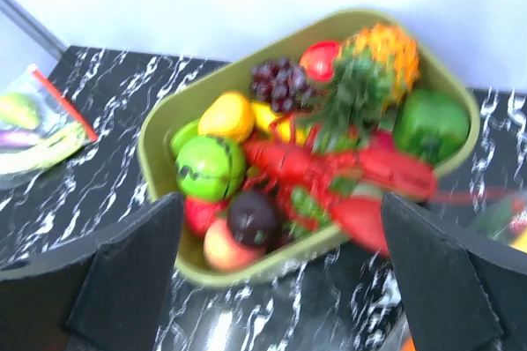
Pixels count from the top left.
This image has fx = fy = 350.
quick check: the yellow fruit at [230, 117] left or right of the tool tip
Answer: Left
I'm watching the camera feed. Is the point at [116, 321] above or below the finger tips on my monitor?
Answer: Below
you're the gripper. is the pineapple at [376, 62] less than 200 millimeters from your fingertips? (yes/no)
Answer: No
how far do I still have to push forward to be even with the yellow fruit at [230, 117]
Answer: ~23.9 centimeters
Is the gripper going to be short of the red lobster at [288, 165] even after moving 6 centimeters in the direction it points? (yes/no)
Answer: Yes
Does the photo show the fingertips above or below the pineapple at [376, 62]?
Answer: Below
